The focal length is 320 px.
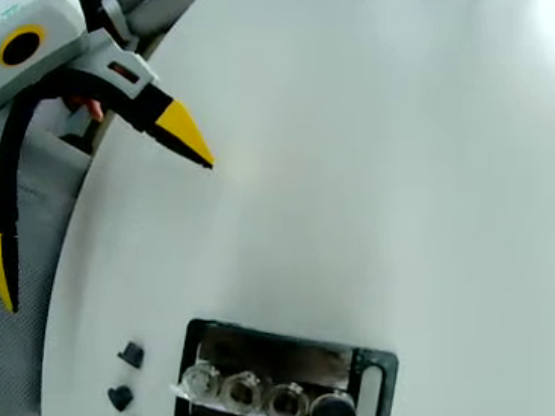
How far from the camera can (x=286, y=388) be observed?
13.2cm

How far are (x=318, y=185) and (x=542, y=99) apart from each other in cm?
25.9

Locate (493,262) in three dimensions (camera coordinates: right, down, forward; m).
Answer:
(0.148, 0.031, 0.183)

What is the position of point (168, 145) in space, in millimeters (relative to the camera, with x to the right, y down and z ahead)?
(-70, -42, 199)

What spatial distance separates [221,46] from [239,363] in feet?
1.07

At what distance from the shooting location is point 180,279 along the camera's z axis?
0.723ft

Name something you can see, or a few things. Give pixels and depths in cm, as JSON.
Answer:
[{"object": "stopper", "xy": [333, 413], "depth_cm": 10.9}]

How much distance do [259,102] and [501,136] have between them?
0.21m

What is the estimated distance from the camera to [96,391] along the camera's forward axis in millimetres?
198

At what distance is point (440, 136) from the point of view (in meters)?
0.23

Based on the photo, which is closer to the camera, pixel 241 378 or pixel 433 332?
pixel 241 378

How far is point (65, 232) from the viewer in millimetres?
290

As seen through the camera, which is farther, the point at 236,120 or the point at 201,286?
the point at 236,120

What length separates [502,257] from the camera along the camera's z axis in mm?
183

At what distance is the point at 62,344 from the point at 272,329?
197 mm

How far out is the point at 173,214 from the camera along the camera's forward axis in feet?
0.80

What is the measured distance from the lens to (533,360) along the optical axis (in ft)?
0.48
